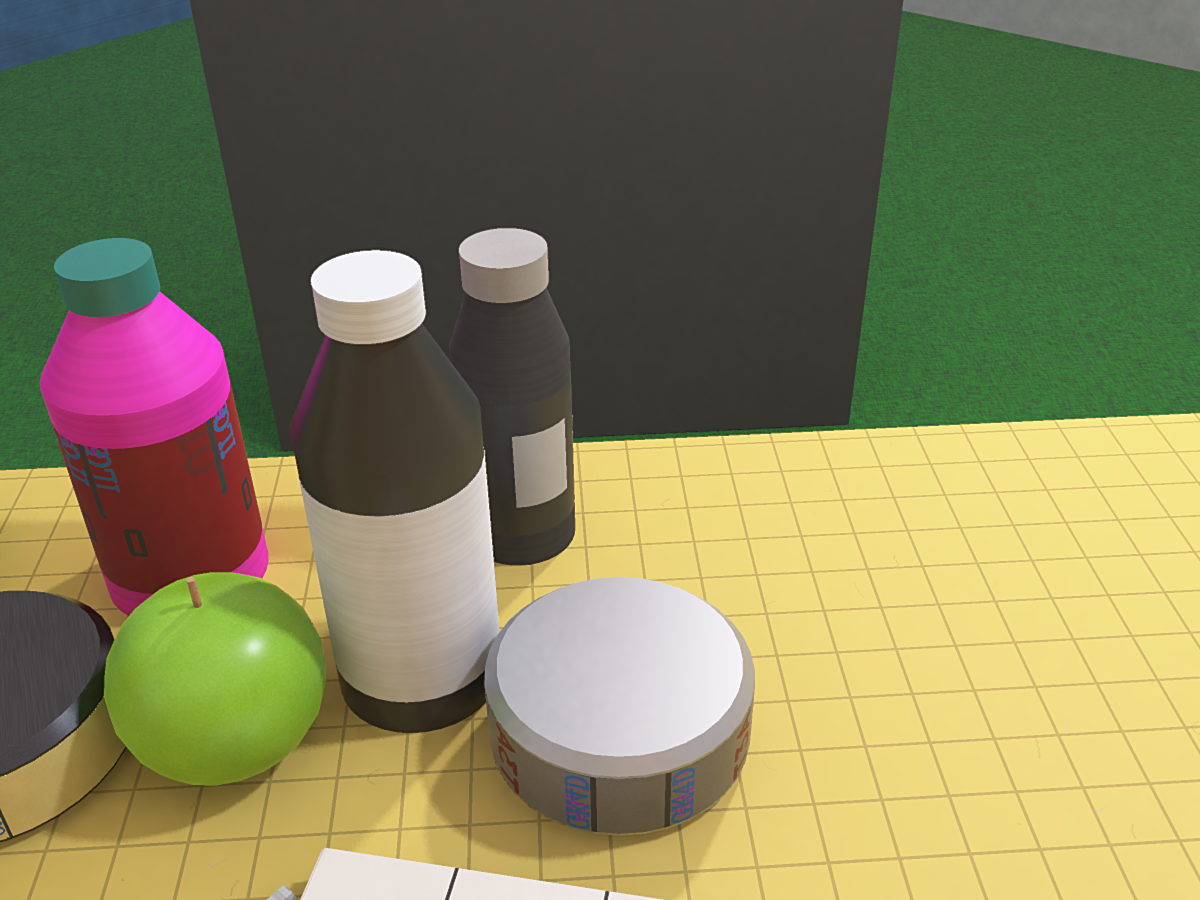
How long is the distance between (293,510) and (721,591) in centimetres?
17.9

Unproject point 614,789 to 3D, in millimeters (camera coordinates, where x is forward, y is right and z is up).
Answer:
(357, 4, -98)

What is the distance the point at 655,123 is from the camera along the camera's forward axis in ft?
5.251

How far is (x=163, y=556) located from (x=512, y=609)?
0.125 metres

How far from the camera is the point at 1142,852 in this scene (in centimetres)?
36.7

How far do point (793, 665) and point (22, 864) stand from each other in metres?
0.253

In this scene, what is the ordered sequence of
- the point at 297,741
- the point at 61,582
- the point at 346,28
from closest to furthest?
the point at 297,741 → the point at 61,582 → the point at 346,28

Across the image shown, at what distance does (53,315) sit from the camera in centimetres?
221.9

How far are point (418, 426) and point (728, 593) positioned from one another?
0.163 m

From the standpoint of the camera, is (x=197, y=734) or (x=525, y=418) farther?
(x=525, y=418)

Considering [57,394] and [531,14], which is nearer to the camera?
[57,394]

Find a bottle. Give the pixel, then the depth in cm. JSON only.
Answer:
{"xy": [395, 500], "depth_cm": 35.1}

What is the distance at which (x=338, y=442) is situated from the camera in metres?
0.345

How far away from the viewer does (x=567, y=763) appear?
356 millimetres

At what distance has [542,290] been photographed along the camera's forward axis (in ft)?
1.380

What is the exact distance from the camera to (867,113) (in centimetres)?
161.1

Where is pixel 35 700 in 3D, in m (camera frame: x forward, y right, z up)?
(0.375, -0.172, -0.076)

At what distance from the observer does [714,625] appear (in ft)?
1.303
